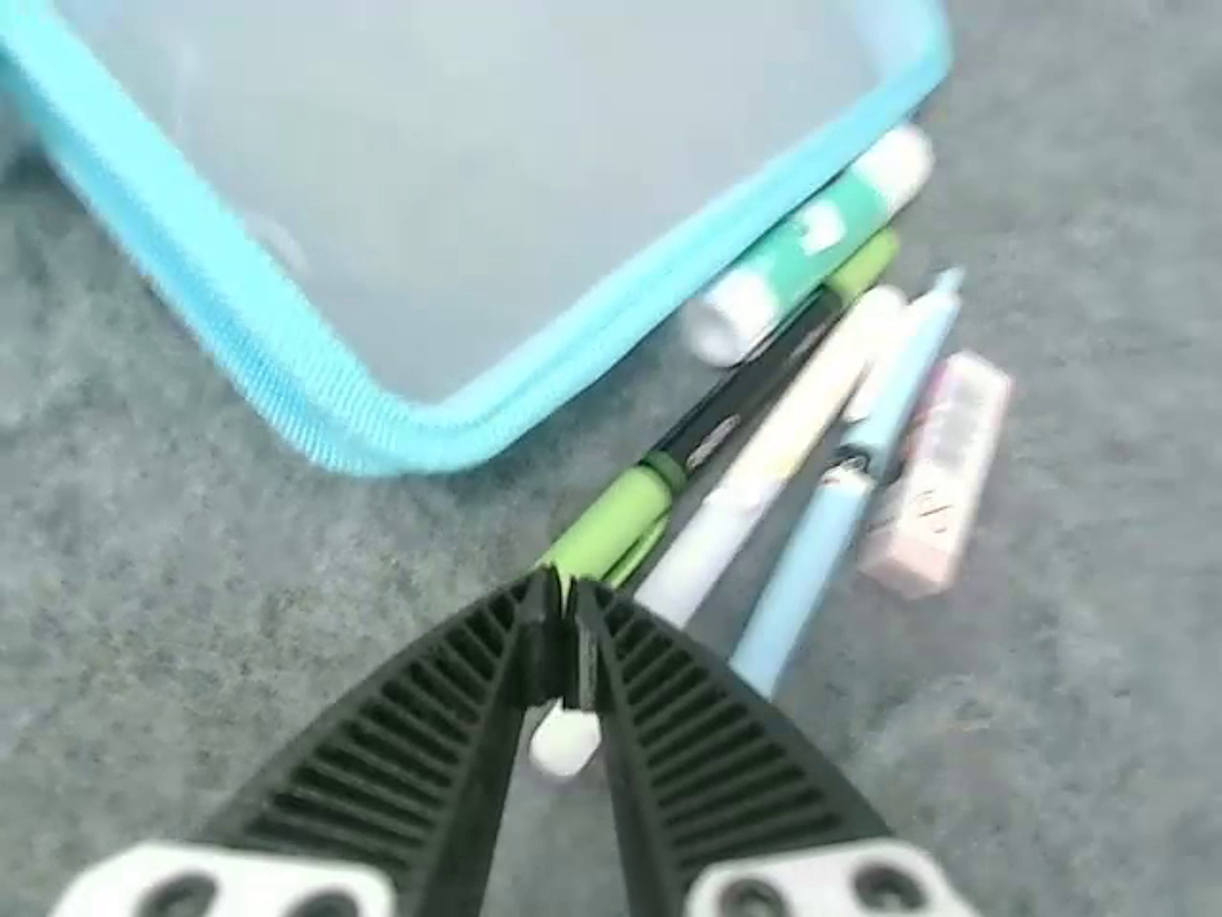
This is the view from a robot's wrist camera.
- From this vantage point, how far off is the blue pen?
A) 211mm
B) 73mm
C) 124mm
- A)
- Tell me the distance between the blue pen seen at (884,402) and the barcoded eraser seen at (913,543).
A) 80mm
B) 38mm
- B)
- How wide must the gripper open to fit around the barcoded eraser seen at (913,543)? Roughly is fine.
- 19mm
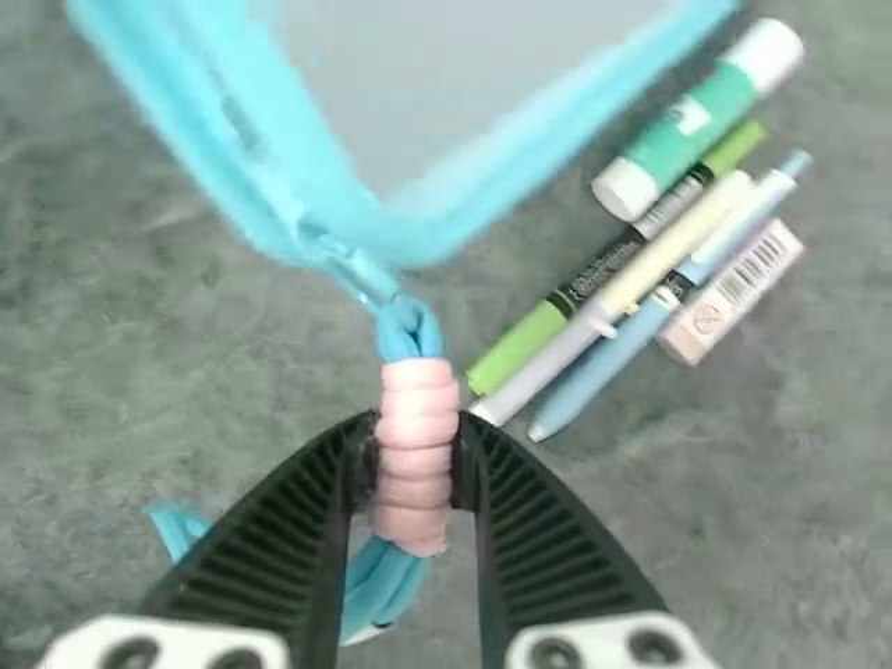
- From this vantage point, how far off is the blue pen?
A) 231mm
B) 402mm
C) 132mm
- A)
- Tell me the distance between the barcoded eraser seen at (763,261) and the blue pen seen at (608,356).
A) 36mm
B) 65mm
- B)
